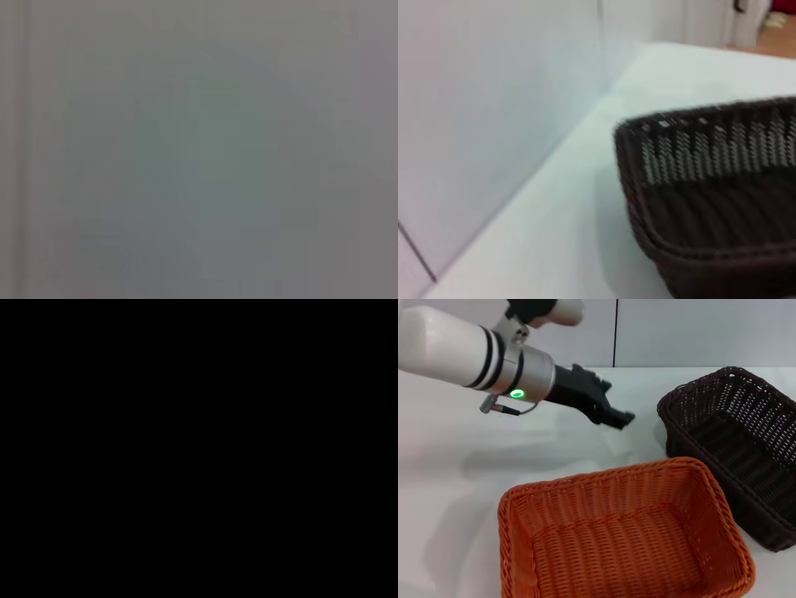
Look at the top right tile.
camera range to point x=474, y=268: 16 in
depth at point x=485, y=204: 18 in
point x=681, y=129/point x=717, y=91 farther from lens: point x=717, y=91
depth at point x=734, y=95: 27 in
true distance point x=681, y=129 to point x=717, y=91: 10 in
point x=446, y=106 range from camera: 14 in
